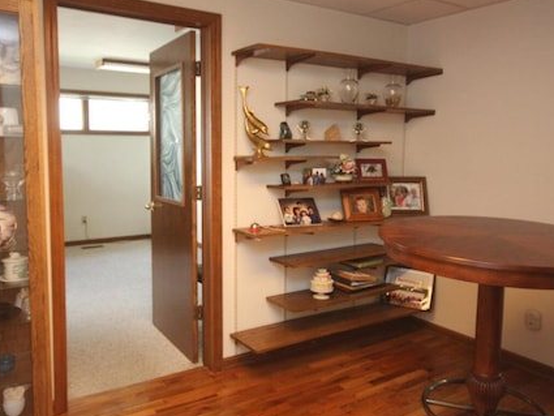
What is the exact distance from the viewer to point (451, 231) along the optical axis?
2.08 metres

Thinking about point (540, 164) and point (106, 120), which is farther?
point (106, 120)

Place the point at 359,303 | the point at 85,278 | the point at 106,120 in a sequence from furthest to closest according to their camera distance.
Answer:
the point at 106,120 → the point at 85,278 → the point at 359,303

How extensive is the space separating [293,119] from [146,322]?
6.72 ft

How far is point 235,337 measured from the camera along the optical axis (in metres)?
2.92

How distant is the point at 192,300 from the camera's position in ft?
9.81

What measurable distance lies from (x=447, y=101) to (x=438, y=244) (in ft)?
6.34

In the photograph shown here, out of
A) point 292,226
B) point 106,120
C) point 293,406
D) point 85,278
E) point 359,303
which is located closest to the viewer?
point 293,406

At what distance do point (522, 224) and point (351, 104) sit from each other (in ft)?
4.23

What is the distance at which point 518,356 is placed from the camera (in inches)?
121

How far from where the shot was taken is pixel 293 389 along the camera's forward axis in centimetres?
271

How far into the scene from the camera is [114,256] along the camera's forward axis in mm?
5827

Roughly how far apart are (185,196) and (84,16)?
6.25ft

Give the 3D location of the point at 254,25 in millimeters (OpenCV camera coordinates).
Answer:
(-143, -1174, 2802)

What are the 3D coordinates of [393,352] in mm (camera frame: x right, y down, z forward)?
(803, 1001, 3219)

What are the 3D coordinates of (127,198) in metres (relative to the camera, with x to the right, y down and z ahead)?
(-2.29, -0.14, 6.72)

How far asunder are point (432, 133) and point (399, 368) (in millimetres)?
1740

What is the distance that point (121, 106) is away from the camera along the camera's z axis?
6622 millimetres

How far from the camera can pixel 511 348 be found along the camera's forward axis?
10.3 feet

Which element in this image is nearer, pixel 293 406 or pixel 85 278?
pixel 293 406

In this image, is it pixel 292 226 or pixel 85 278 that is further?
pixel 85 278

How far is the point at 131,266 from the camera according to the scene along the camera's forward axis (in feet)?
17.6

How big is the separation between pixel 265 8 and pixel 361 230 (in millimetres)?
1782
